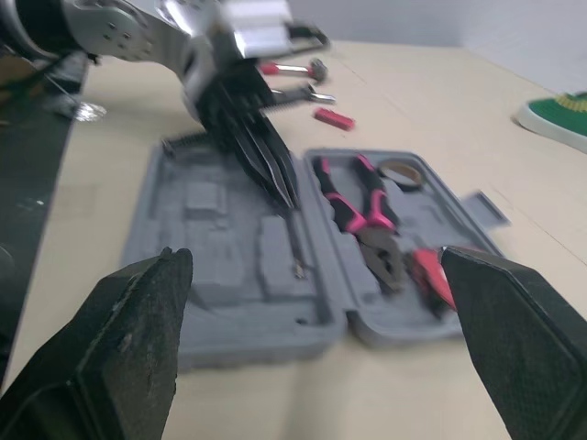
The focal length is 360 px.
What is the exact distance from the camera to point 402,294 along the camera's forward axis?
0.739ft

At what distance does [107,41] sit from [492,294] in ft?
1.11

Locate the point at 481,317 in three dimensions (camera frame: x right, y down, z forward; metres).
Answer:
(0.042, 0.022, 0.082)

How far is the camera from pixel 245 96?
0.870 feet

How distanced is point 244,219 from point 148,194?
0.227ft

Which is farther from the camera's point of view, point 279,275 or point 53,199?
point 53,199

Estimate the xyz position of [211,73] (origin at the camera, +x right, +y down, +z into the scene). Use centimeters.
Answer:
(-5.9, -10.2, 25.1)

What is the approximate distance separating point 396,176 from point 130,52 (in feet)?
0.84

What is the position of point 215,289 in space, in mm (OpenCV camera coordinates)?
(-46, 38, 205)

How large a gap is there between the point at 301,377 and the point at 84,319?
0.14 metres

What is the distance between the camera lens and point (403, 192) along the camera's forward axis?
0.32m

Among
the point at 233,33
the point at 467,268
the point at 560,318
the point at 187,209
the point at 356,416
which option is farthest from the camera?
the point at 187,209

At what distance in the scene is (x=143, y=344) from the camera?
2.61 inches

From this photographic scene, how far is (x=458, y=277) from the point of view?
0.09 m

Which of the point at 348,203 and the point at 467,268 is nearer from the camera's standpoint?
the point at 467,268

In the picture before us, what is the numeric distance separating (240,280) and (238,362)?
46mm

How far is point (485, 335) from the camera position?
8.0cm

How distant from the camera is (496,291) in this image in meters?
0.07

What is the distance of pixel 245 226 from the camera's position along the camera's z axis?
0.841ft

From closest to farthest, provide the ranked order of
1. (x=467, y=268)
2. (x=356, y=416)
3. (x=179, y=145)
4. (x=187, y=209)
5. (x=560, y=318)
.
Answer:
1. (x=560, y=318)
2. (x=467, y=268)
3. (x=356, y=416)
4. (x=187, y=209)
5. (x=179, y=145)

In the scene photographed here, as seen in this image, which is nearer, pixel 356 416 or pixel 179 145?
pixel 356 416

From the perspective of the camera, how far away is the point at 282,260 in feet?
0.75

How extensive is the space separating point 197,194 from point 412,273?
0.519ft
